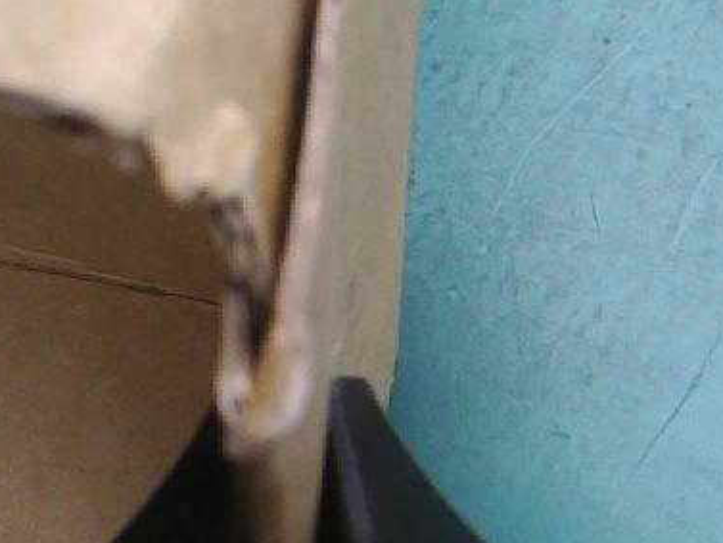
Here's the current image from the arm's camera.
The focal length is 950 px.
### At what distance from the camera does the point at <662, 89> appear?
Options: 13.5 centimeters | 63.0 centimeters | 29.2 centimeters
29.2 centimeters

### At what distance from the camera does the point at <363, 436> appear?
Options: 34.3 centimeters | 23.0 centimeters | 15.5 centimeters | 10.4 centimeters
10.4 centimeters

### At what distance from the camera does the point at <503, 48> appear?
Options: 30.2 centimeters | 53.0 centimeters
30.2 centimeters

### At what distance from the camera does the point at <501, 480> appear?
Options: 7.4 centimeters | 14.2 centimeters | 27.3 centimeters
27.3 centimeters

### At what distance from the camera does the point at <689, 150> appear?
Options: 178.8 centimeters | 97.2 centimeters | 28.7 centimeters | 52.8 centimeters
28.7 centimeters

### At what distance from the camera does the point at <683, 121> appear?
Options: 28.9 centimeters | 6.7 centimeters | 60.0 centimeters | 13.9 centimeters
28.9 centimeters

